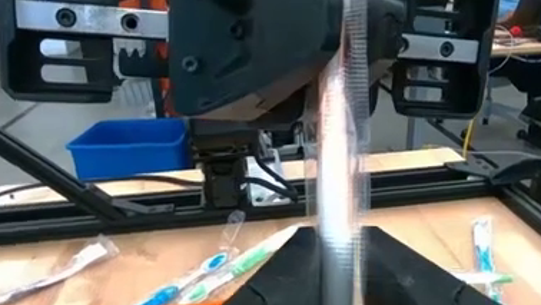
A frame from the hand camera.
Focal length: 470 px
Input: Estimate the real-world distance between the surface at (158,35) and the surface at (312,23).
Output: 0.07 m
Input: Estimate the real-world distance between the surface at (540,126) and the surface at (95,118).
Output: 3.22 m
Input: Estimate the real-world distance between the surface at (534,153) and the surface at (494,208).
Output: 2.56 m
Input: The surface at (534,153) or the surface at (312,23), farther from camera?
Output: the surface at (534,153)
